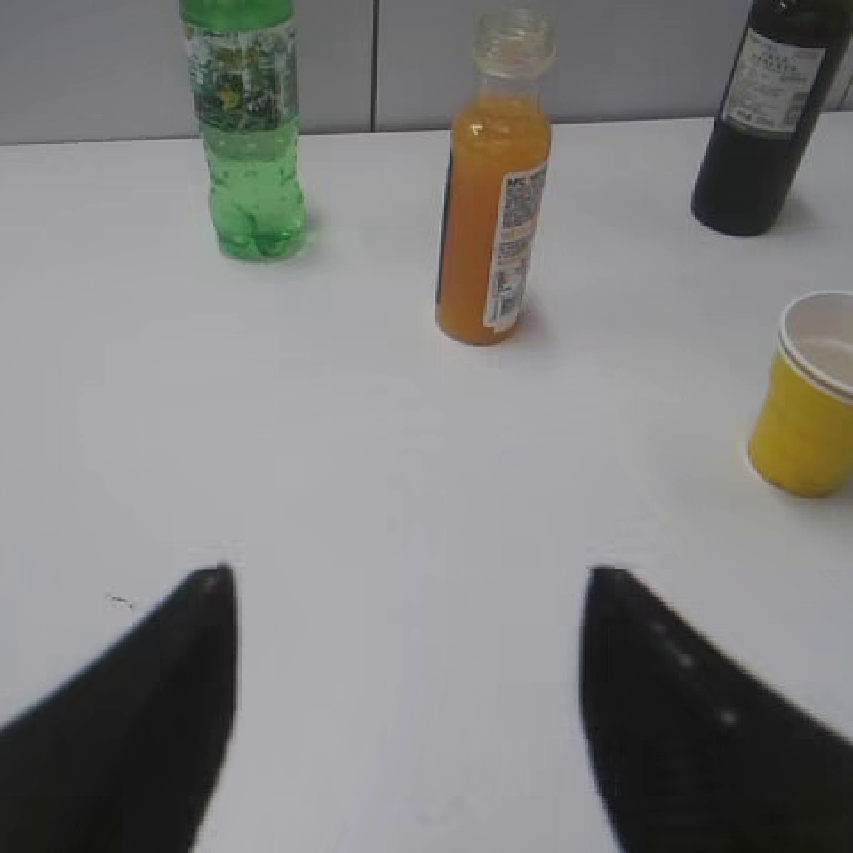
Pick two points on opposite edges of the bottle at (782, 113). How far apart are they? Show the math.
True span ≈ 5.6 cm
Endpoints: (726, 95), (814, 124)
Span in the image = √((814 − 726)² + (124 − 95)²) = 93 px
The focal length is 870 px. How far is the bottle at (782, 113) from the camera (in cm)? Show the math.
Distance from the camera = focal length × true span ÷ span in the image = 870 × 5.6 ÷ 93 = 52.4 cm
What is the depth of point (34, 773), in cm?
7.1
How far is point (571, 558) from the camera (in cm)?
41.8
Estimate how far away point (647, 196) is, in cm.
65.4
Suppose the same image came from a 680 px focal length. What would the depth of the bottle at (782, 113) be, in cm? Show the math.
Distance from the camera = focal length × true span ÷ span in the image = 680 × 5.6 ÷ 93 = 40.9 cm
